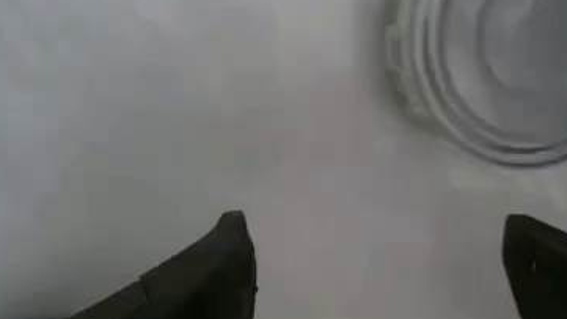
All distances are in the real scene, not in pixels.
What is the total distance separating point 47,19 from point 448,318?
0.637ft

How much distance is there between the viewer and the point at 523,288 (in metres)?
0.092

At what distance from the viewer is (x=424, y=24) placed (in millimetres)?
155

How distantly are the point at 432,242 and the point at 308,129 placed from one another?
0.236 feet

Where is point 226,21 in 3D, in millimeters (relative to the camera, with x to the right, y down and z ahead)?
(-19, -49, 180)

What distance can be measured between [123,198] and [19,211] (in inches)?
1.38

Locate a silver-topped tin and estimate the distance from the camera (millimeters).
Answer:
(522,22), 157 millimeters

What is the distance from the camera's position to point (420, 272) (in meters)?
0.210

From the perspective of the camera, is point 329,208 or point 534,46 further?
point 329,208

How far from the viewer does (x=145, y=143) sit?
0.188 m

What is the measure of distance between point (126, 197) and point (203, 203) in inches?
1.08

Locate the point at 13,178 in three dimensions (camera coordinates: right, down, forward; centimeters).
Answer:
(-9.3, 0.6, 18.7)

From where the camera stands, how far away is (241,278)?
0.298 ft

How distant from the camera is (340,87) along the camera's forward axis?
0.188 meters

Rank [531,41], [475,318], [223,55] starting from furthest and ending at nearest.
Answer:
[475,318], [223,55], [531,41]

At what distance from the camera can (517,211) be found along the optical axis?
0.679ft

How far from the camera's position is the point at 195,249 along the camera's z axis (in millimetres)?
89

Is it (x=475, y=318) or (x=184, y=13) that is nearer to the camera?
(x=184, y=13)
